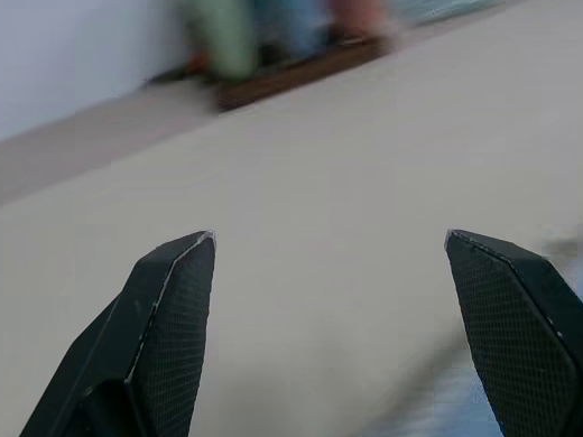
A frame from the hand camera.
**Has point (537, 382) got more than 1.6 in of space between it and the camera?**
yes

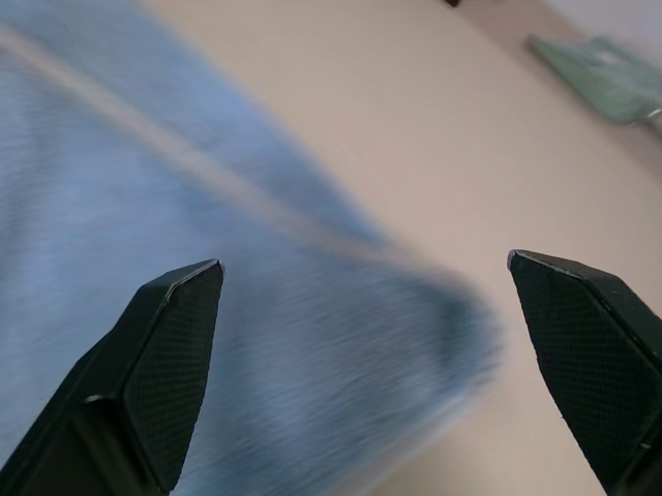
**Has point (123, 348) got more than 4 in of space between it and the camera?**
no

